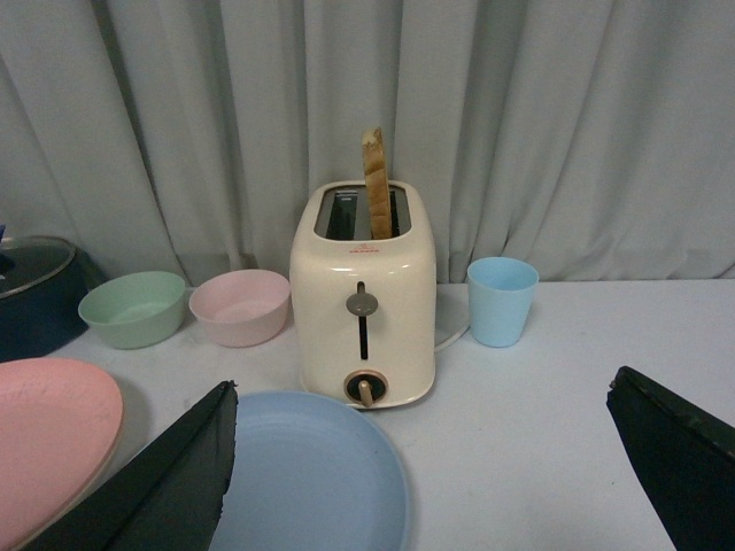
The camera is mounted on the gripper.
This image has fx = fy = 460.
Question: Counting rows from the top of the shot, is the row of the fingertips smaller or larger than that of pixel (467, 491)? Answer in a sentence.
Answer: The row number is smaller for the fingertips.

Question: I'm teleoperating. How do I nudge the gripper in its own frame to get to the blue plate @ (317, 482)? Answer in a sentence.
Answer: Measured from the fingertips in gripper coordinates, the blue plate @ (317, 482) lies 0.050 meters left, 0.259 meters down and 0.163 meters forward.

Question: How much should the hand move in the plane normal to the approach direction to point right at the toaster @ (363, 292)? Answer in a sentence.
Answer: In the gripper frame, pointing the fingers straight at the toaster @ (363, 292) calls for a shift of 0.012 meters left and 0.120 meters down.

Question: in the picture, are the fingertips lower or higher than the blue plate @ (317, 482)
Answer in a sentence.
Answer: In the picture, the fingertips appear higher than the blue plate @ (317, 482).

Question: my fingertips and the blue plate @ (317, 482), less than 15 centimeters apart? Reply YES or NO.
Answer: NO

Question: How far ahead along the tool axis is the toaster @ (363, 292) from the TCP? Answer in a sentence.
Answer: Moving straight along its axis, the tool tip reaches the level of the toaster @ (363, 292) after 0.235 meters.

